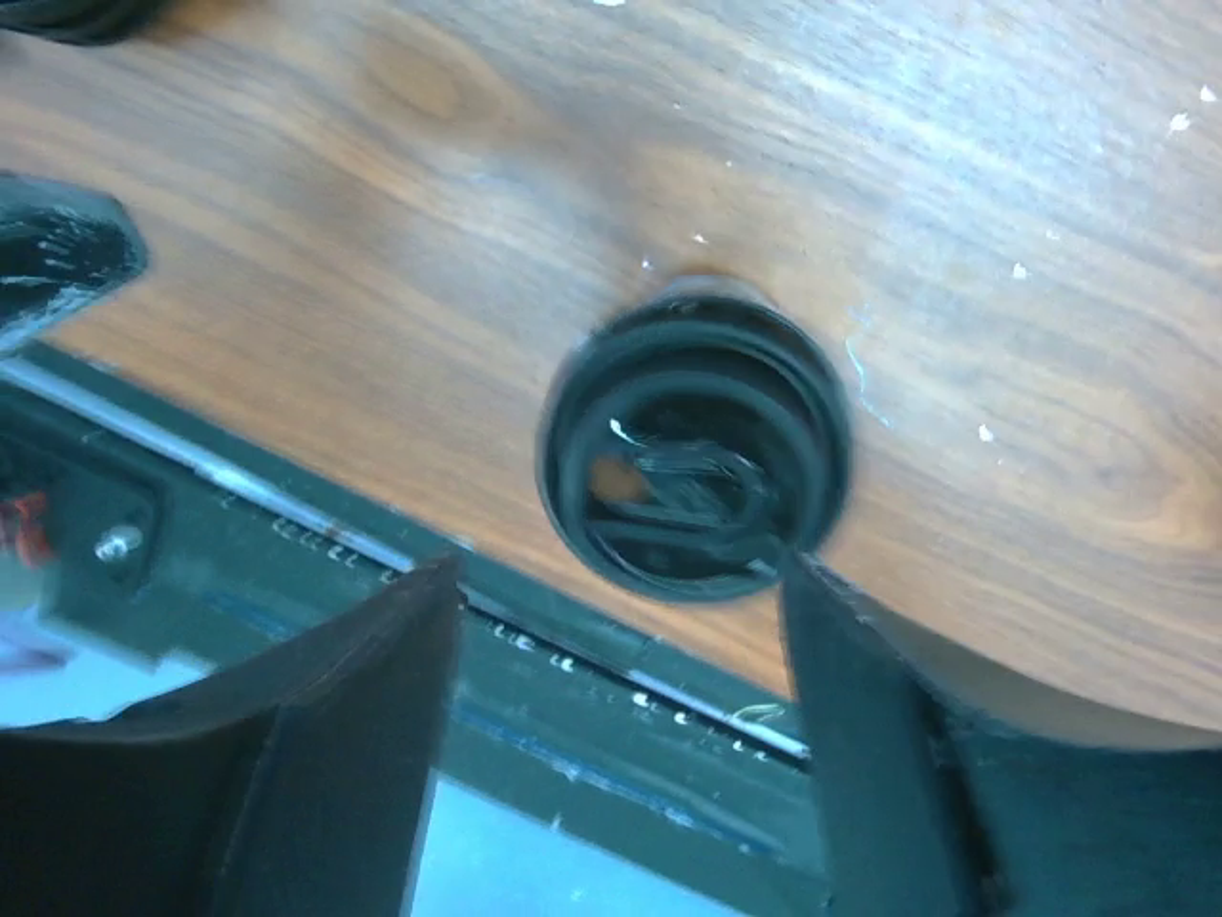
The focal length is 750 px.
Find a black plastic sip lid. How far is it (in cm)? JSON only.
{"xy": [694, 440], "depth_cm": 19.7}
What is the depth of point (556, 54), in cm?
26.2
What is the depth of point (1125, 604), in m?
0.326
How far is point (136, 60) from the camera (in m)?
0.283
